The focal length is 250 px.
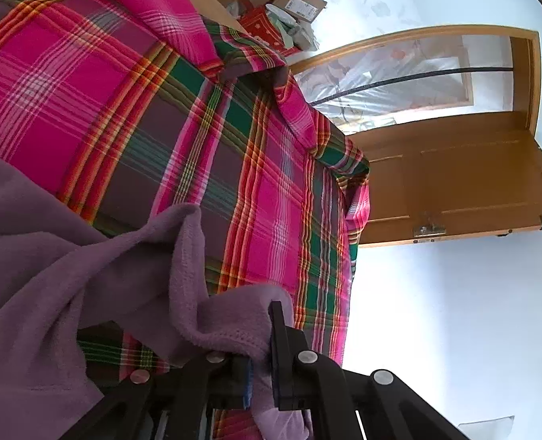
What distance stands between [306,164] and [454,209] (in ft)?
3.738

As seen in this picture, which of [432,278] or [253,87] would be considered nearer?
[253,87]

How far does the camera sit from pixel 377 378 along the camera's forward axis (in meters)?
0.061

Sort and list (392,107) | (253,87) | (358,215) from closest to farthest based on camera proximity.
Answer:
(253,87) → (358,215) → (392,107)

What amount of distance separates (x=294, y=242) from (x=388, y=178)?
1360 mm

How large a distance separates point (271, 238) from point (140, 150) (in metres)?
0.166

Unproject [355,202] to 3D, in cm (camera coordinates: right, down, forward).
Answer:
(16.7, -3.6, 46.3)

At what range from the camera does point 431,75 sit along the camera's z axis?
1.202 meters

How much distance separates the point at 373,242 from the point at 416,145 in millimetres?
828

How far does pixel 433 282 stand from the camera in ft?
3.851

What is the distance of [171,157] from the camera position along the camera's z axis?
0.173 m

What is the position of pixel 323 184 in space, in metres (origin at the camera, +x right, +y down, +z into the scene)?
(0.090, -0.063, 0.418)

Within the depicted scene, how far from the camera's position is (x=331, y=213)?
433 millimetres

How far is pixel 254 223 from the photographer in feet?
0.807

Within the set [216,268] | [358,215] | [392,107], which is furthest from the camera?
[392,107]

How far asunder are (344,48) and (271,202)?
123.2 cm

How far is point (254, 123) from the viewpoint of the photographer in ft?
0.899

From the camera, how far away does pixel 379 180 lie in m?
1.453

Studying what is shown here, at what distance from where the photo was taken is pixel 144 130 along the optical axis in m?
0.155

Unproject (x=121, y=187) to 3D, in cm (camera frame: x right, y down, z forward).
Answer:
(-9.6, -2.4, 13.7)

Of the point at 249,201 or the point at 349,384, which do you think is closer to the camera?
the point at 349,384

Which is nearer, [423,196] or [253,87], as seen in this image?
[253,87]

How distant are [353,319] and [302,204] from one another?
1294mm
